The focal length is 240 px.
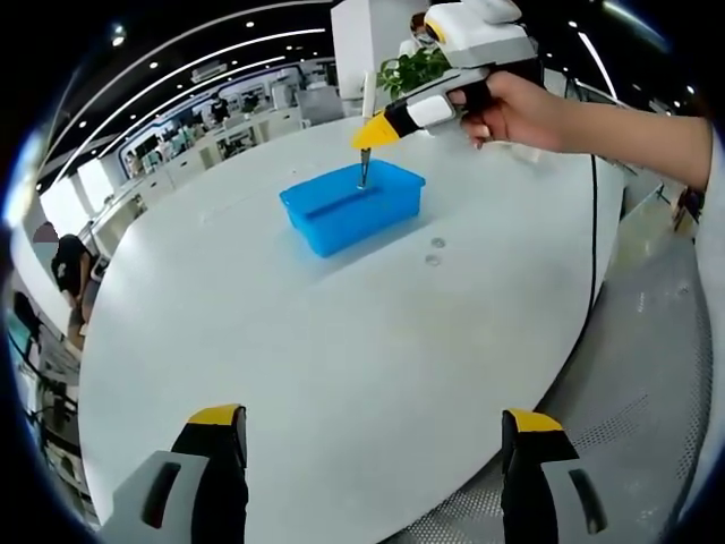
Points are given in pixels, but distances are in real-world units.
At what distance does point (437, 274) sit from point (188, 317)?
31.5cm

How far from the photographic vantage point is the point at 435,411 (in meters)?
0.165

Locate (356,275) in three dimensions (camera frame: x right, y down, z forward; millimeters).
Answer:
(-21, -19, 259)

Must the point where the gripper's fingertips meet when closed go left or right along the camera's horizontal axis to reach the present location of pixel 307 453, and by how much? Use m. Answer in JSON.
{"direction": "left", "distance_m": 0.056}

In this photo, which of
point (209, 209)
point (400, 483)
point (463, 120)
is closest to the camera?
point (400, 483)

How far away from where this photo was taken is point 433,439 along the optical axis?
152mm

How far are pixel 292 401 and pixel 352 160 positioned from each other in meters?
0.505

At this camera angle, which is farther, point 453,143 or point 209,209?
point 453,143

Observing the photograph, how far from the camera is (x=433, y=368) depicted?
0.188 meters

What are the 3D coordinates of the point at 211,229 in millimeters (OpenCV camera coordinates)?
(-316, -123, 368)

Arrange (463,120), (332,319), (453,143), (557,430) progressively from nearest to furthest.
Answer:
(557,430) < (463,120) < (332,319) < (453,143)

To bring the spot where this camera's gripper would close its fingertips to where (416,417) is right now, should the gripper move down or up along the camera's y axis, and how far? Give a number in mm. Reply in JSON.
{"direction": "down", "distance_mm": 37}

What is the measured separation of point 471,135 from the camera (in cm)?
16.5

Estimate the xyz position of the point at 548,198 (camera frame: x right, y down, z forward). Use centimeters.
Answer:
(34.7, -19.0, 35.9)

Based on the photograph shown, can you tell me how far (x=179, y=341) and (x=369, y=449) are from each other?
0.254 m

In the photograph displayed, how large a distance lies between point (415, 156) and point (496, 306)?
16.54 inches

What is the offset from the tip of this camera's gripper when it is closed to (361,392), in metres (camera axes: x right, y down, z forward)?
(-0.015, 0.021, 0.065)

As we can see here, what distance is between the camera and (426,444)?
0.150 m

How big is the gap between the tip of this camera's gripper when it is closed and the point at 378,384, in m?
0.070

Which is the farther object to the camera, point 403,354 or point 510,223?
point 510,223

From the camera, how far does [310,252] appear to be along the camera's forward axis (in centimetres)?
29.1

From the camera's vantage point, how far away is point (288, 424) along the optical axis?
0.540ft

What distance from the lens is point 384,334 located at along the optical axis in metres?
0.212

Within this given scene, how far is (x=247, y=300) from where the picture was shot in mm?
249

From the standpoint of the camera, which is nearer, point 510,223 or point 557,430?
point 557,430

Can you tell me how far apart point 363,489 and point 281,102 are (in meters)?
3.401

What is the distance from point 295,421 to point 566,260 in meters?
0.376
